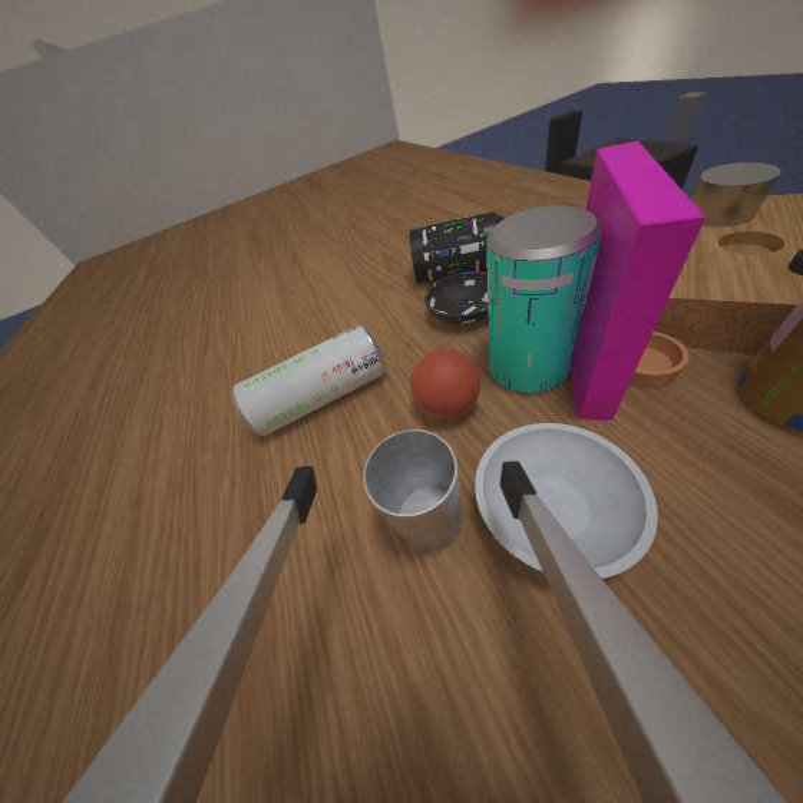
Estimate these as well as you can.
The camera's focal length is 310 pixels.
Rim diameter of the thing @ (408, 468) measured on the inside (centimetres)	4.7
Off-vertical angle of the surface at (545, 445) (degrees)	37
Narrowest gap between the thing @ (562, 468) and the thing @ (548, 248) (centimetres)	4.8
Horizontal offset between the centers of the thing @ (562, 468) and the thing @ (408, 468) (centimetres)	7.9
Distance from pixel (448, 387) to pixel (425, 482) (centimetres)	6.9
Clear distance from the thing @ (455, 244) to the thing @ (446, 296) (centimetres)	1.7
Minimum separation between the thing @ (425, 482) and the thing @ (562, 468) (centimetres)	0.9
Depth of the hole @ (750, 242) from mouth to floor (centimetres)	1.1
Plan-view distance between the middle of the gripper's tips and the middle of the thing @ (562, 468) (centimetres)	7.7
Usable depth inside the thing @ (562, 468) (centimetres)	2.5
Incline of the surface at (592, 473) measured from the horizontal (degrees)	43
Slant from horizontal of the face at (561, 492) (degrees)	0
